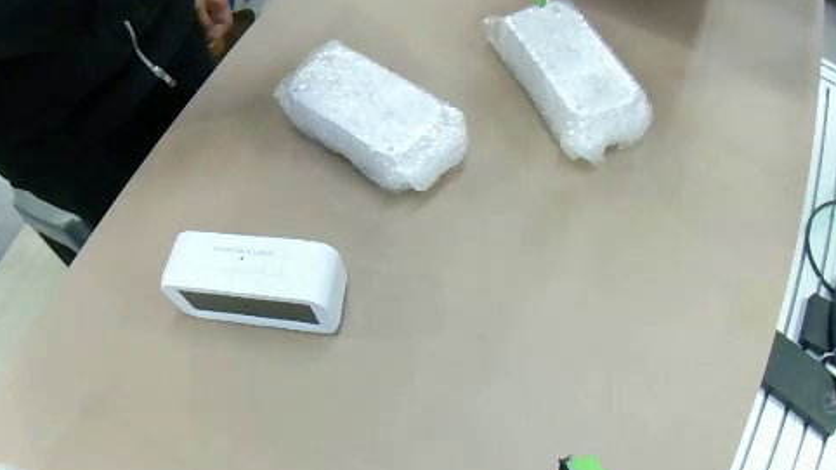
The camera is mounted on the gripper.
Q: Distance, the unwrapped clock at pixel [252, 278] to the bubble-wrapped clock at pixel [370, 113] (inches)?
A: 6.9 in
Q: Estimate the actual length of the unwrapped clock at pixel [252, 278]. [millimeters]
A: 138 mm
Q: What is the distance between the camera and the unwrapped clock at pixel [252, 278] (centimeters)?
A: 45.0 cm
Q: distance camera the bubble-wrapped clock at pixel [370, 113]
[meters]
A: 0.509 m
